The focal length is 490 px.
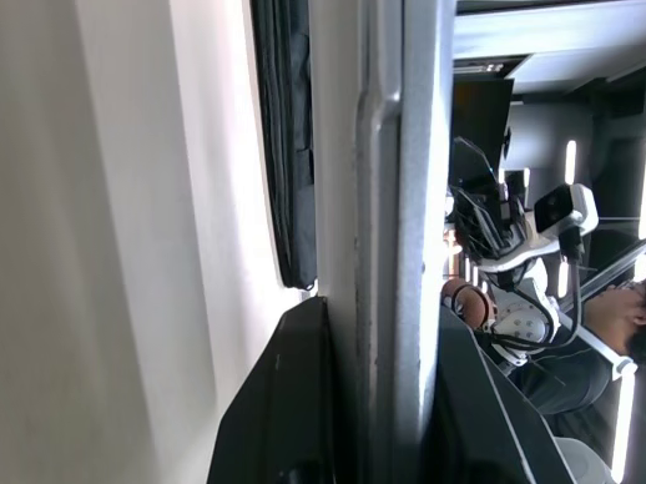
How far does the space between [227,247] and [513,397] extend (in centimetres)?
18.6

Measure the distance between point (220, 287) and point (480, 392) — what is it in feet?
0.558

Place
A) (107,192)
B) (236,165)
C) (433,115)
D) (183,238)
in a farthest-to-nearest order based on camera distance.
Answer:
(236,165)
(183,238)
(107,192)
(433,115)

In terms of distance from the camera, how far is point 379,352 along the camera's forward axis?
60 mm

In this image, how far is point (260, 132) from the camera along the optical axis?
0.292 m

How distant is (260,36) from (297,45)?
2.3 centimetres

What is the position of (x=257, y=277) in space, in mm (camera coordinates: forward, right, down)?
(290, -39, 21)

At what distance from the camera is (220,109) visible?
0.768 feet

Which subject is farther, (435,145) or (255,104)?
(255,104)

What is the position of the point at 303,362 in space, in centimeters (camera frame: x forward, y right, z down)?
(6.9, -0.3, 1.7)

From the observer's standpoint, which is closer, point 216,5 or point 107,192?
point 107,192

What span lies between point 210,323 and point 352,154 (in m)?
0.155

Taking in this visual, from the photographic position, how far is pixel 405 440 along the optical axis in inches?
2.43

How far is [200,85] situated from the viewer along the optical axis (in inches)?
8.17

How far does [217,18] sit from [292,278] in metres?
0.162

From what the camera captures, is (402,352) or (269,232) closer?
(402,352)

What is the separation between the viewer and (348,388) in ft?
0.220

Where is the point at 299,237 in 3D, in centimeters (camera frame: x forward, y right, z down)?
(31.2, -1.5, -0.3)

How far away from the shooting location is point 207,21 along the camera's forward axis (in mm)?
216

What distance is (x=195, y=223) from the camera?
19.0 cm

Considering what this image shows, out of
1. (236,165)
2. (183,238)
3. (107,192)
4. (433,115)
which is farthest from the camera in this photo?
(236,165)

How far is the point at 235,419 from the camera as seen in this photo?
0.204 feet
